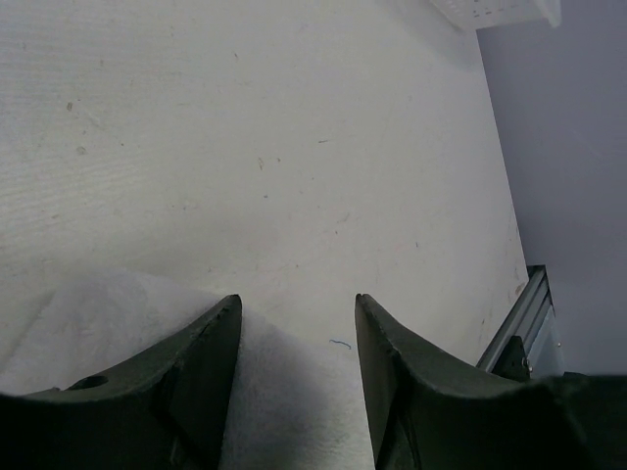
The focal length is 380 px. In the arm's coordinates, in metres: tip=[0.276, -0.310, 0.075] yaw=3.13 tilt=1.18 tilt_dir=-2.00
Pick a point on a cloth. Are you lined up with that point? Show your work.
Cloth: pixel (85, 328)
Where the gripper would land, going straight down: (208, 300)
Error right in the picture ~ -0.057 m
Error up in the picture ~ -0.012 m
Picture right, in the arm's axes = (cos(yaw), sin(yaw)) = (cos(3.13), sin(3.13)) = (-1.000, 0.012)
Picture up, in the arm's axes = (-sin(yaw), cos(yaw)) = (-0.012, -1.000)
Move = error right * picture right + error up * picture up = -0.057 * (-1.000, 0.012) + (-0.012) * (-0.012, -1.000) = (0.057, 0.011) m
New position = tip + move = (0.276, -0.310) + (0.057, 0.011) = (0.333, -0.299) m
Length of the move = sqrt(0.057**2 + 0.011**2) = 0.058 m
Lined up (within 0.02 m)? 0.058 >= 0.02, so no
